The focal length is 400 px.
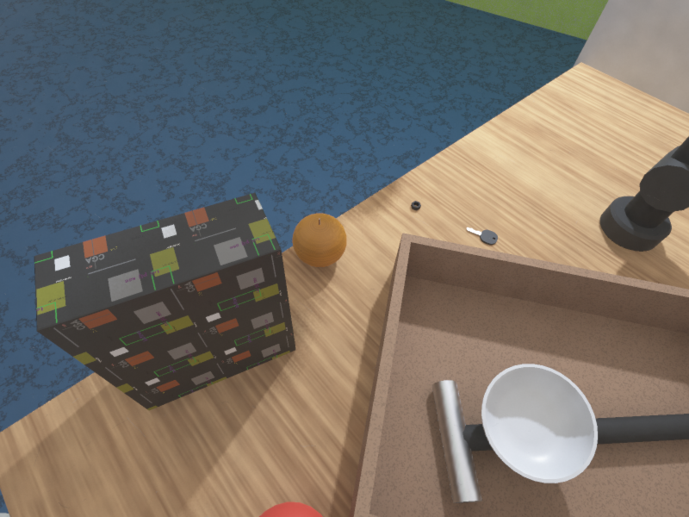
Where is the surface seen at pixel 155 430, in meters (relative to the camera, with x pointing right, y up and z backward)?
(-0.195, -0.177, -0.408)

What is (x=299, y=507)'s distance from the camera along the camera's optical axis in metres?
0.33

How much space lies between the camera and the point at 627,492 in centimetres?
39.2

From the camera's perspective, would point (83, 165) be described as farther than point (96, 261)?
Yes

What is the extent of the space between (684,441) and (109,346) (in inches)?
22.41

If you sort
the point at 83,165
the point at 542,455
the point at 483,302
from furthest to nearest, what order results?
the point at 83,165
the point at 483,302
the point at 542,455

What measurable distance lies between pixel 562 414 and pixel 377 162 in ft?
5.03

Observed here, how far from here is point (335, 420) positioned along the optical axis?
1.381 feet

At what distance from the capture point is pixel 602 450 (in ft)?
1.36

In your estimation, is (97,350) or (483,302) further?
(483,302)

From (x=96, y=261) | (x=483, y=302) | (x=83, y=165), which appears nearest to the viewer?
(x=96, y=261)

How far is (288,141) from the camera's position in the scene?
185.9cm

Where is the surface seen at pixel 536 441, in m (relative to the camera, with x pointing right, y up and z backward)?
(0.188, -0.179, -0.386)

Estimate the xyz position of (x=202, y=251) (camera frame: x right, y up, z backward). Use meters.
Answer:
(-0.105, 0.005, -0.294)

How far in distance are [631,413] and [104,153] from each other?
2.02m

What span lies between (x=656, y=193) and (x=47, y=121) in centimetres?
232.7

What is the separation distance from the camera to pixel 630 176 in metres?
0.67

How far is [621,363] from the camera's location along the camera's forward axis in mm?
470

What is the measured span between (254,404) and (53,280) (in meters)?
0.23

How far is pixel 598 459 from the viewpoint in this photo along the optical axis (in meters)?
0.41

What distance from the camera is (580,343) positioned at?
0.48 m

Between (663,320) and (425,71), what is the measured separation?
2119 millimetres

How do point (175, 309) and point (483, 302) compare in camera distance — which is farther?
point (483, 302)
